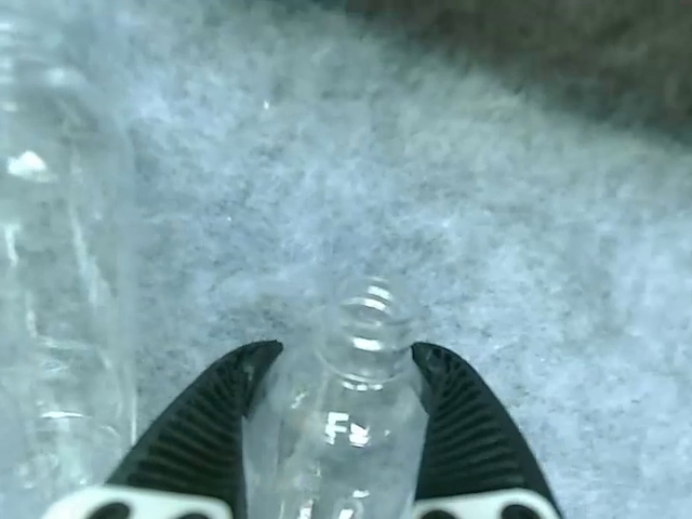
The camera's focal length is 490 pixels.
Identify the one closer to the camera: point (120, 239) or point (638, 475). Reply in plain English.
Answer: Point (120, 239), I think.
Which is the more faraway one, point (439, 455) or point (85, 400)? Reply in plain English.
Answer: It's point (85, 400).
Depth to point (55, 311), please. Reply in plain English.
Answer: That's 11.9 centimetres.
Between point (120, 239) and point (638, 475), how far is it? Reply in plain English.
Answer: That's roughly 15.3 centimetres.
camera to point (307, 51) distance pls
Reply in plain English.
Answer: 9.1 centimetres.
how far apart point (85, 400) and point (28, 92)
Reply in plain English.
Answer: About 8.0 centimetres.
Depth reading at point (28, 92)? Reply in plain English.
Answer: The depth is 9.6 centimetres.
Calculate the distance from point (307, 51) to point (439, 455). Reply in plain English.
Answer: Around 7.8 centimetres.
